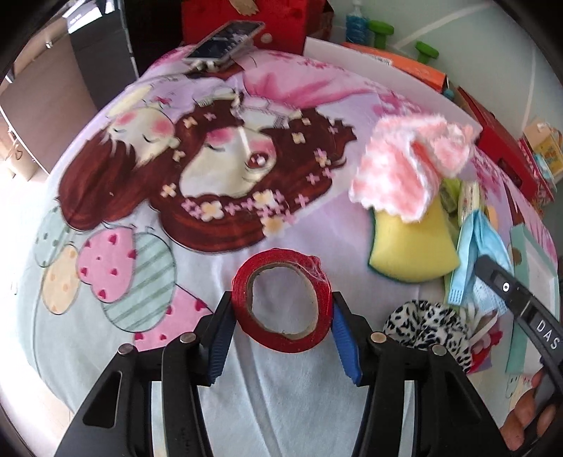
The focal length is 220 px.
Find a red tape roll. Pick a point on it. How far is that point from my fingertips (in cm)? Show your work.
Where the fingertips would meet: pixel (280, 298), depth ~ 13.1 cm
Red tape roll: pixel (305, 265), depth ~ 11.3 cm
Ahead = object depth - fingertip depth = 11.3 - 13.1 = -1.8 cm
Right of the fingertips ~ 1.4 cm
Down from the fingertips ~ -2.2 cm
Straight-line distance = sqrt(ahead**2 + right**2 + down**2) = sqrt((-1.8)**2 + 1.4**2 + (-2.2)**2) = 3.2 cm
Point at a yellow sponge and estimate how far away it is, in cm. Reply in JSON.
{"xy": [417, 251], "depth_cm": 12.3}
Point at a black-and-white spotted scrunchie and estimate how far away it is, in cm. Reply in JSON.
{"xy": [417, 324], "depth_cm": 11.5}
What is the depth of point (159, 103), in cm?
17.7
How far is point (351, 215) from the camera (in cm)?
16.3
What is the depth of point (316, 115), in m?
0.208
